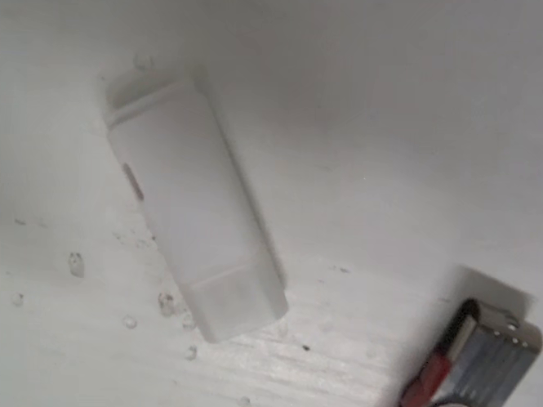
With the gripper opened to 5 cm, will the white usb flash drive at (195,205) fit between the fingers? yes
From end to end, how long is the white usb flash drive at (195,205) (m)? 0.057 m or so.
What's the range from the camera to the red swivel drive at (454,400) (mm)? Estimated at 128 mm.
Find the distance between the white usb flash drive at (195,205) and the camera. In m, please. I'd estimate 0.115 m.
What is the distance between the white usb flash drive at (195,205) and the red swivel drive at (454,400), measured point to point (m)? My estimate is 0.073 m.
